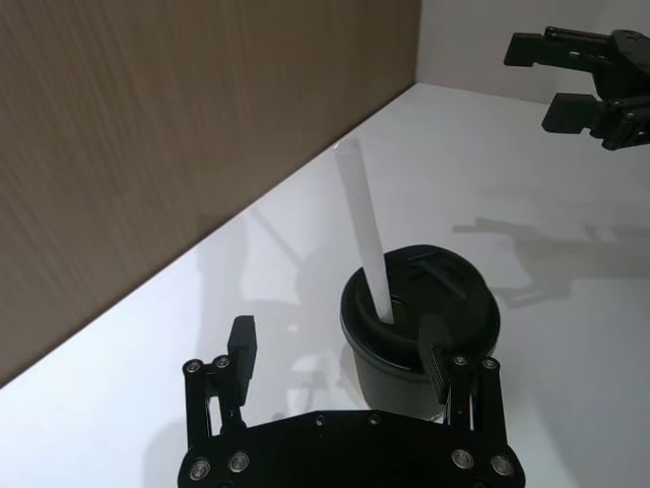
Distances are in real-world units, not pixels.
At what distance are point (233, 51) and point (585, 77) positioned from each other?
528 millimetres

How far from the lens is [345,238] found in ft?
1.413

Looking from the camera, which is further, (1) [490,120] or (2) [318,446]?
(1) [490,120]

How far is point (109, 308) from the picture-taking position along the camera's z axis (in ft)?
1.248

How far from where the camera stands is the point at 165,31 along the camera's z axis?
332mm

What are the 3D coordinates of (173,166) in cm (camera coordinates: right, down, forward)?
(-14.7, -7.8, 38.8)

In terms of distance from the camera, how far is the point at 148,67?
33.1 cm

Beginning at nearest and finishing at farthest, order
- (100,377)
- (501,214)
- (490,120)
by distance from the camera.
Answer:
(100,377) → (501,214) → (490,120)

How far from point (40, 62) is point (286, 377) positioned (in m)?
0.279

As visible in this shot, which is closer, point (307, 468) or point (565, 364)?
point (307, 468)

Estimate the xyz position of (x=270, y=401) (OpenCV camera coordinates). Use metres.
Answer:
(-0.039, 0.115, 0.295)

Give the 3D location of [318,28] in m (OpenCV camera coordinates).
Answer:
(-0.007, -0.277, 0.508)

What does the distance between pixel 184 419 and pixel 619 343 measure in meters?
0.339

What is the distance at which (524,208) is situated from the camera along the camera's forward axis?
448mm

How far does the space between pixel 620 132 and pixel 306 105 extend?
0.411 m

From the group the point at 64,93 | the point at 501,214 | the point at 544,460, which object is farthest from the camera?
the point at 501,214

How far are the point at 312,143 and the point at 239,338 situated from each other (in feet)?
1.515

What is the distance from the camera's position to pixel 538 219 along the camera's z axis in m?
0.434

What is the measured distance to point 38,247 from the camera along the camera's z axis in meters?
0.304

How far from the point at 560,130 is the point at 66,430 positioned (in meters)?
0.374

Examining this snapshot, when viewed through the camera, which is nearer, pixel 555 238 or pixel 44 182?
pixel 44 182

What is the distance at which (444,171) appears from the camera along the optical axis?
1.705 ft

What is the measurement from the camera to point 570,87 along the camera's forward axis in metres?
0.618
